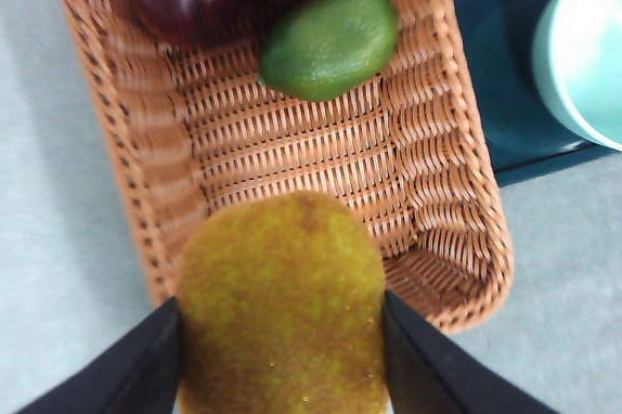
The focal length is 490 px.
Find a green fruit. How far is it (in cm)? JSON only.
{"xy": [334, 42], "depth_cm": 26.1}
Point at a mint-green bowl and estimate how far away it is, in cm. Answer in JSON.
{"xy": [577, 42], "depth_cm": 32.7}
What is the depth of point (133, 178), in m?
0.264
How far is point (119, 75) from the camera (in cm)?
26.8
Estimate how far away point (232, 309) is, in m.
0.113
